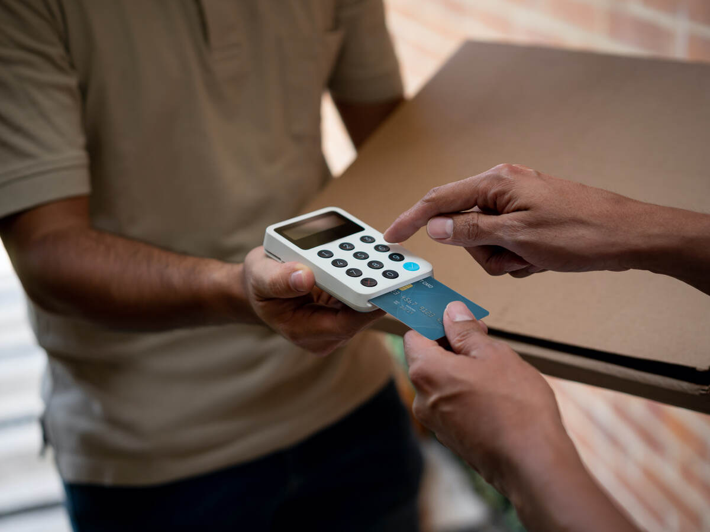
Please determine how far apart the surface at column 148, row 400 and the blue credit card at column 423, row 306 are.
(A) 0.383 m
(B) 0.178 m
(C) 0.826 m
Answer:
A
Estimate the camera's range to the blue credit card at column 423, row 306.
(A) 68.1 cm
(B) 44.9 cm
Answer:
A
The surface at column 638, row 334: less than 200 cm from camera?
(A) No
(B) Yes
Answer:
B
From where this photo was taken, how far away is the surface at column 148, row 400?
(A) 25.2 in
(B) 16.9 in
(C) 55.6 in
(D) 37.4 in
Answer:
D
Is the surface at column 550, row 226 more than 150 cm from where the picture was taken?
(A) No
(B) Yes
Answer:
A
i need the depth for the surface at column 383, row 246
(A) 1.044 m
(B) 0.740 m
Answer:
B
